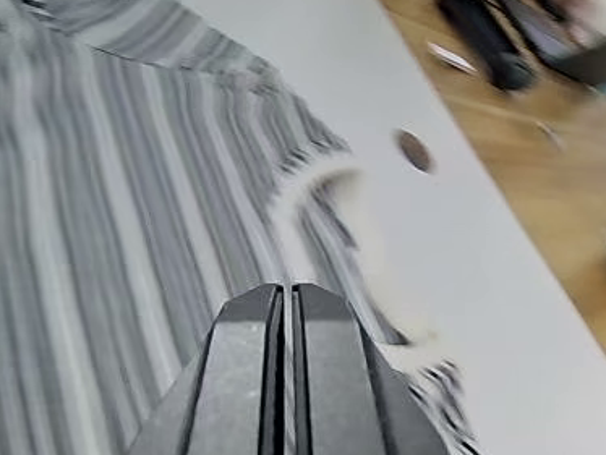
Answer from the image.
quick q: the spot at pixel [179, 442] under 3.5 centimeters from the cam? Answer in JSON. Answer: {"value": false}
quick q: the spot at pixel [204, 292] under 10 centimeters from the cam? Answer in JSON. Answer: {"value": false}
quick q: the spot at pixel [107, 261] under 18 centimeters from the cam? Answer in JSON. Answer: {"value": false}
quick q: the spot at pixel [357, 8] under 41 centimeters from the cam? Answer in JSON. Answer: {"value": false}
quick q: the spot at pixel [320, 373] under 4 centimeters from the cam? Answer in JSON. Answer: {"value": false}
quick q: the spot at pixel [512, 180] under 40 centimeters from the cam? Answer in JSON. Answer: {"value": false}
